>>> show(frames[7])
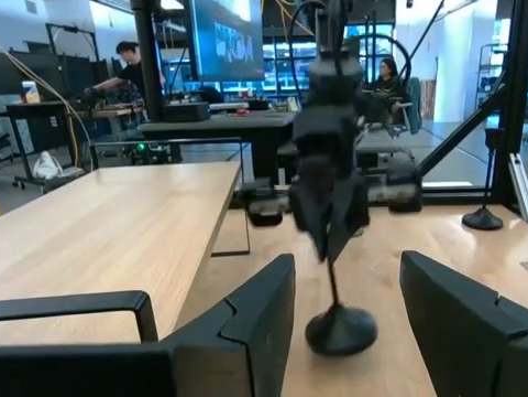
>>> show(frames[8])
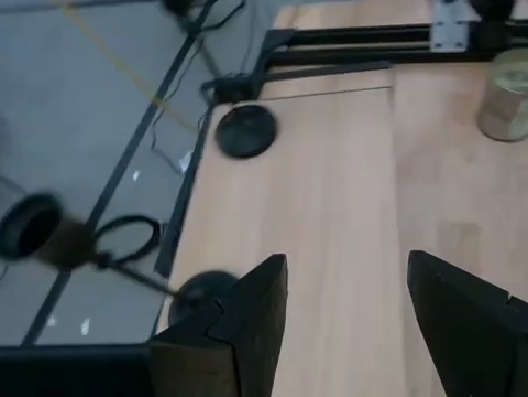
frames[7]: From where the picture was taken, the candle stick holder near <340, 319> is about 35.2 cm away.
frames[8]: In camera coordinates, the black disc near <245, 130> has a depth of 36.0 cm.
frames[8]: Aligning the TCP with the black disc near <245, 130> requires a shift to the left.
